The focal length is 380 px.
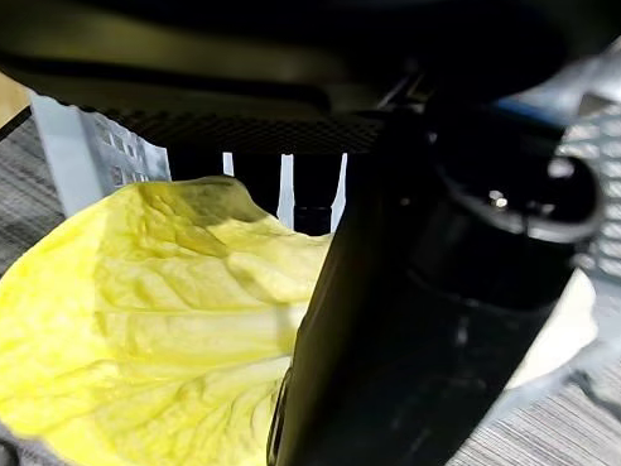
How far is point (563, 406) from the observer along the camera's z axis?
87.9 cm

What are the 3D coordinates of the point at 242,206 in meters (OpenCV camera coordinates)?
(-0.019, -0.007, 0.109)

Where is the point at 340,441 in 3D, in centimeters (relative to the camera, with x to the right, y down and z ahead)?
(0.5, 3.7, 6.7)

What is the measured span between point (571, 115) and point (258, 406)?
8.9 centimetres

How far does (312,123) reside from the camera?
0.066 metres

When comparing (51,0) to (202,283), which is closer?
(51,0)

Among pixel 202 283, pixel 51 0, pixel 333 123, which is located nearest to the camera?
pixel 51 0

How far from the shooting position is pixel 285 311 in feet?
0.337

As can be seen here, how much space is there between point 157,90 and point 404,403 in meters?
0.059

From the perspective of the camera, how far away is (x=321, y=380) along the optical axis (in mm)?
65

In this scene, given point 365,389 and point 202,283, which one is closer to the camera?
point 365,389

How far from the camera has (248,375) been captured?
9.8cm

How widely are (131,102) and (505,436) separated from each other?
3.082 ft

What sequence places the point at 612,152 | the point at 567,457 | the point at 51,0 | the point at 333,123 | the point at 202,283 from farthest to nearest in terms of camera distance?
the point at 567,457 → the point at 612,152 → the point at 202,283 → the point at 333,123 → the point at 51,0

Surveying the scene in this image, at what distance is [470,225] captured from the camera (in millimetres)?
46

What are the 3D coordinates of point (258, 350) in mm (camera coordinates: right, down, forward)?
(-14, 31, 100)

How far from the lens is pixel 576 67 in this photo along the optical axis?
0.052 m

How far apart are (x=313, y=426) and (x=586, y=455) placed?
1.086 metres

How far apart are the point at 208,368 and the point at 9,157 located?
680 mm

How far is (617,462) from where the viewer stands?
2.890 feet

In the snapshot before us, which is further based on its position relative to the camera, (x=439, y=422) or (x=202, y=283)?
(x=202, y=283)

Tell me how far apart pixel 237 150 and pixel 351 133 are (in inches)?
1.24

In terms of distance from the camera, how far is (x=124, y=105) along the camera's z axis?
0.063 metres
